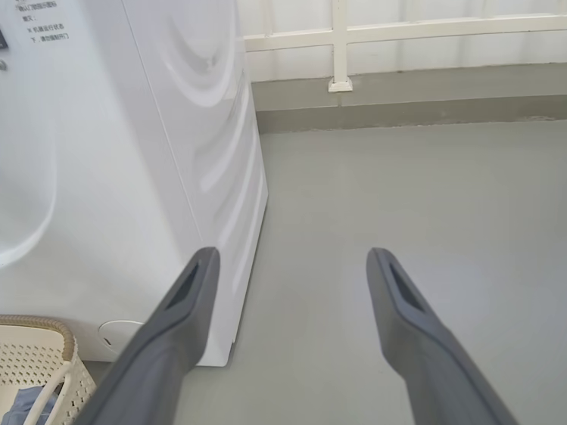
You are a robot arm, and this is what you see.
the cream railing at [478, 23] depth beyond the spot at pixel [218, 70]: 48.0 cm
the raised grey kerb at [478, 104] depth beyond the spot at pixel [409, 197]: 19.0 cm
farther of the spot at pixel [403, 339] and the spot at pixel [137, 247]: the spot at pixel [137, 247]
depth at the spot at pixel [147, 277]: 40.1 cm
